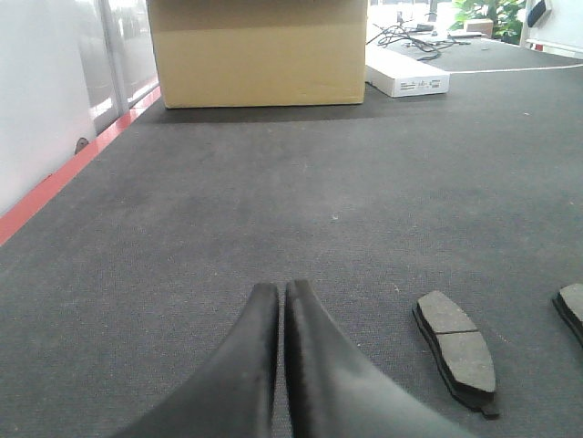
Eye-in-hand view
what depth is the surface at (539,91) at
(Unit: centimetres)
The distance from the camera to the surface at (539,91) is 105.9 centimetres.
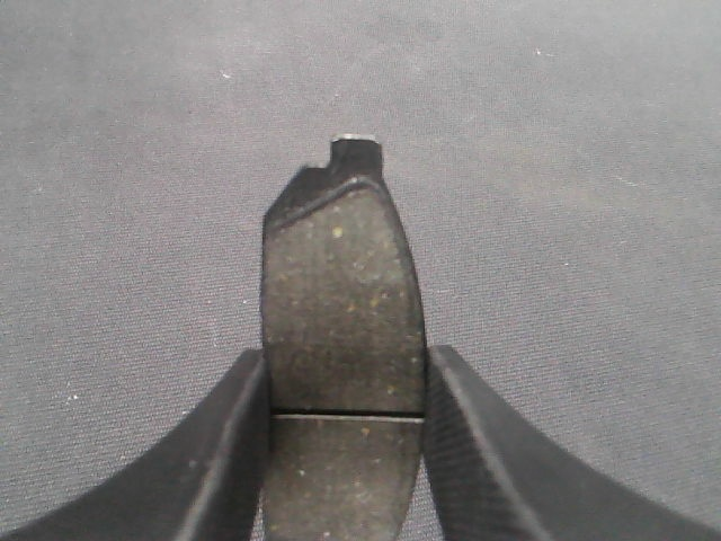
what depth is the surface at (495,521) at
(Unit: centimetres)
The distance from the camera to the surface at (495,521) is 7.2 centimetres.
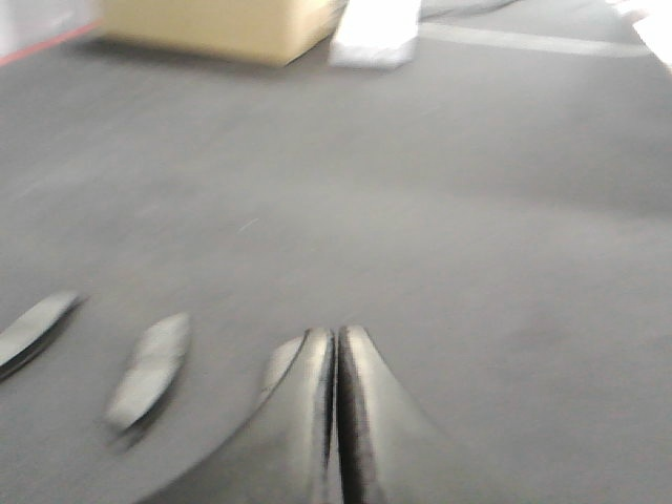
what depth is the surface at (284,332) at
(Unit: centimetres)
The distance from the camera to the surface at (284,332) is 45.8 centimetres.
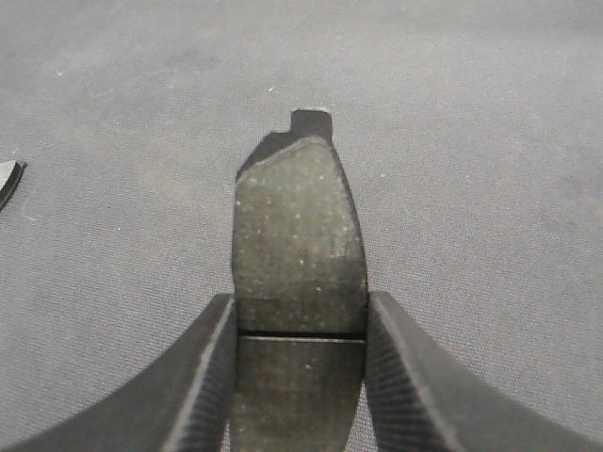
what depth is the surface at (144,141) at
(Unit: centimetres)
The distance from the camera to the surface at (144,141) is 48.7 centimetres.
